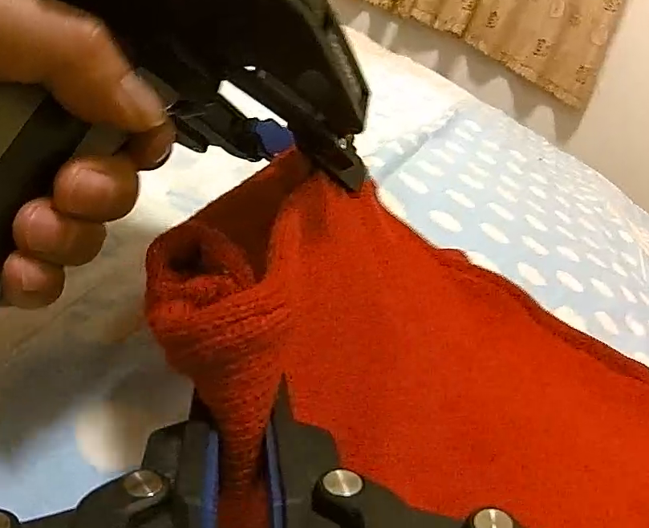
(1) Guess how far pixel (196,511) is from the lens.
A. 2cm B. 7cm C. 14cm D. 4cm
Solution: B
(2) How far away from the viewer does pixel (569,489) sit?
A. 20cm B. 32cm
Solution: A
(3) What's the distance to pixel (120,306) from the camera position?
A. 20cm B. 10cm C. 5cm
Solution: A
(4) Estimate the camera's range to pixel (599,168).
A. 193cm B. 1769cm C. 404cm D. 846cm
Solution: A
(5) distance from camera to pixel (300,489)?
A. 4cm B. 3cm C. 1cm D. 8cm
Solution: D
